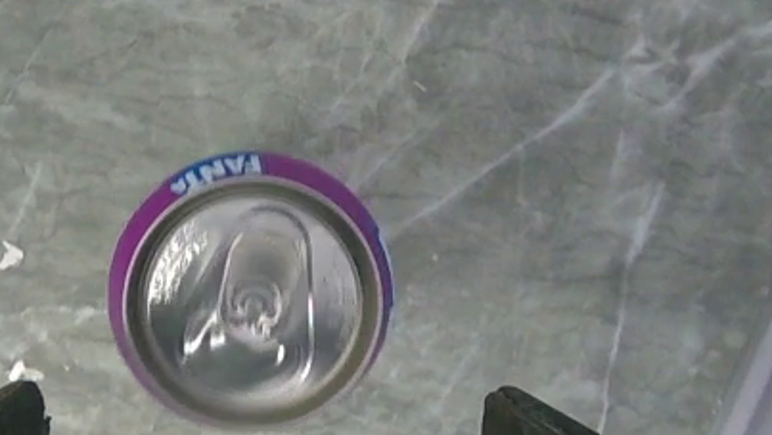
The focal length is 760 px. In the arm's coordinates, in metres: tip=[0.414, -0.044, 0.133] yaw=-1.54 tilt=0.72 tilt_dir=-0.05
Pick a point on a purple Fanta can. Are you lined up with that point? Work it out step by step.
Purple Fanta can: pixel (249, 282)
Going straight down, the gripper lands at: (273, 377)
Error right in the picture: about -0.005 m
Error up in the picture: about 0.020 m
Picture right, in the arm's axes = (cos(yaw), sin(yaw)) = (cos(-1.54), sin(-1.54)) = (0.031, -1.000)
Picture up, in the arm's axes = (-sin(yaw), cos(yaw)) = (1.000, 0.031)
Move = error right * picture right + error up * picture up = -0.005 * (0.031, -1.000) + 0.020 * (1.000, 0.031) = (0.020, 0.006) m
Target = tip + move = (0.414, -0.044) + (0.020, 0.006) = (0.434, -0.038) m
Length of the move = sqrt(0.020^2 + 0.006^2) = 0.021 m
Lined up (within 0.02 m)? 0.021 >= 0.02, so no
